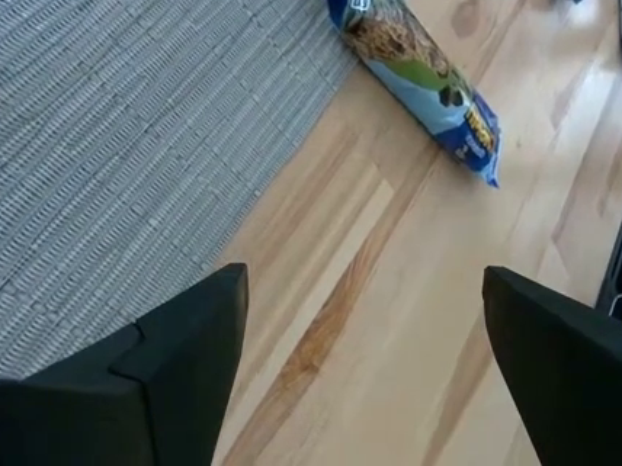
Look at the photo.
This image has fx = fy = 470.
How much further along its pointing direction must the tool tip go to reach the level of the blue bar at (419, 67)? approx. 4.1 in
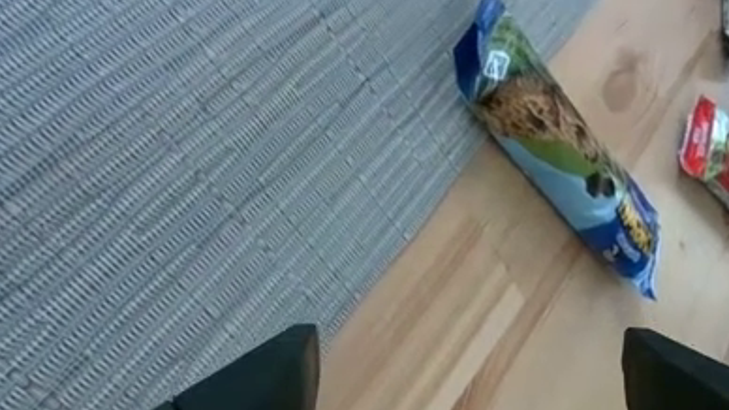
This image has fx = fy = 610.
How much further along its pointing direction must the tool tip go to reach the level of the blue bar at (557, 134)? approx. 4.0 in
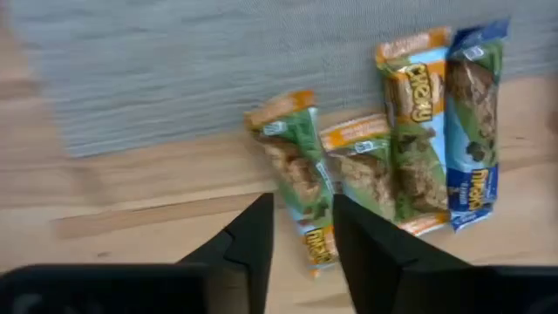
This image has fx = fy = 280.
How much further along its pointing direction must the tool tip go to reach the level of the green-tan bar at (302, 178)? approx. 2.3 in
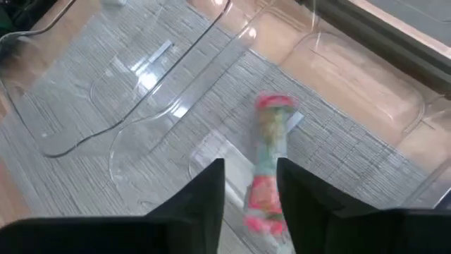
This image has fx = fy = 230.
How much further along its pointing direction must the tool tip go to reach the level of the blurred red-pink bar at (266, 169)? approx. 4.4 in
